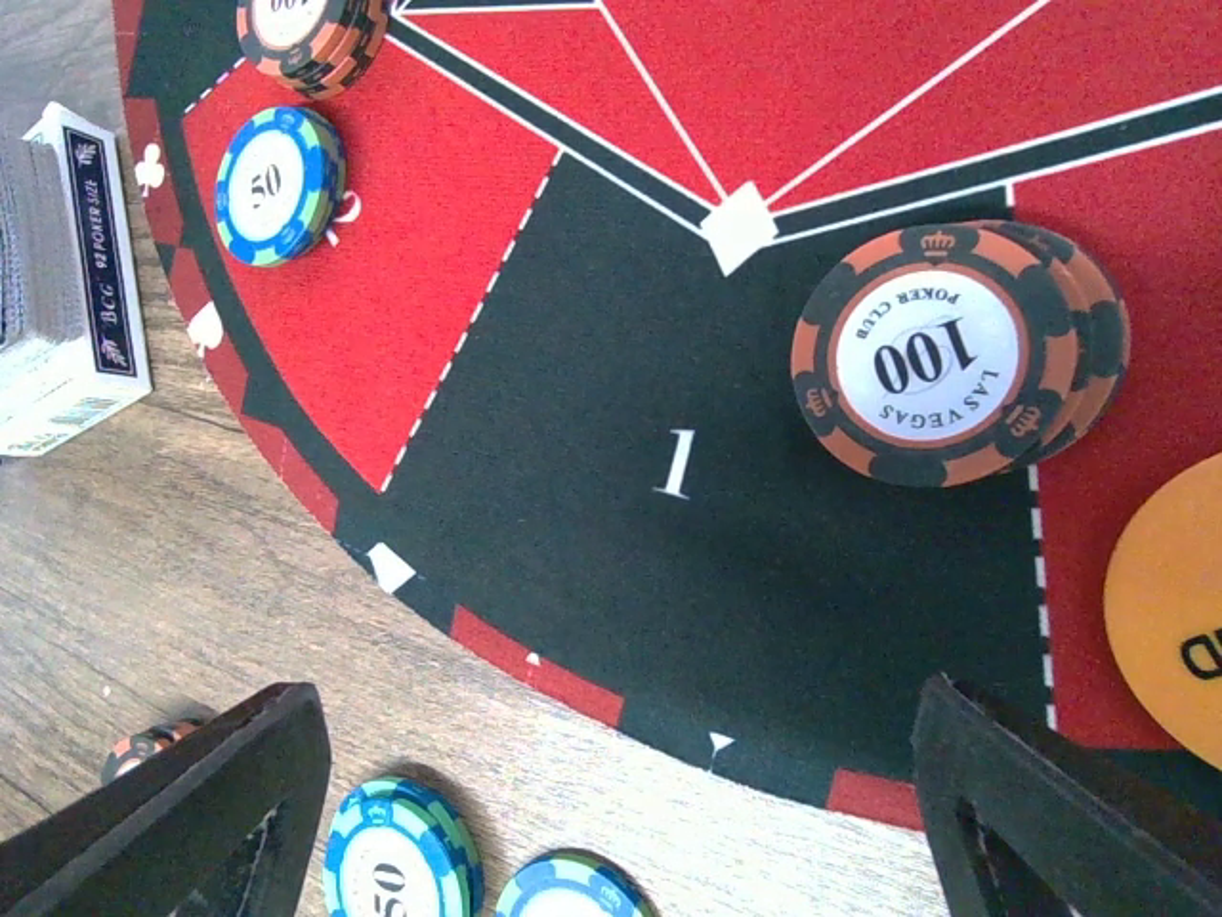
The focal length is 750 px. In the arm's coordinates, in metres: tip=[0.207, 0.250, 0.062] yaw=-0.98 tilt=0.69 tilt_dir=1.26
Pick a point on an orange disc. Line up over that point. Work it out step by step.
Orange disc: pixel (1165, 572)
Where the gripper would land: (737, 665)
Gap right in the image ≈ 0.065 m
Gap up in the image ≈ 0.019 m
Image right, in the arm's axes = (cos(yaw), sin(yaw)) = (cos(-0.98), sin(-0.98)) = (0.557, -0.830)
Image up, in the arm's axes = (-sin(yaw), cos(yaw)) = (0.830, 0.557)
Move = gap right × image right + gap up × image up = 0.065 × (0.557, -0.830) + 0.019 × (0.830, 0.557) = (0.052, -0.043) m
Goal = tip + move = (0.207, 0.250) + (0.052, -0.043) = (0.259, 0.207) m
Length of the move = √(0.052² + (-0.043)²) = 0.067 m
Lined up before moving (within 0.02 m)? 0.067 ≥ 0.02, so no
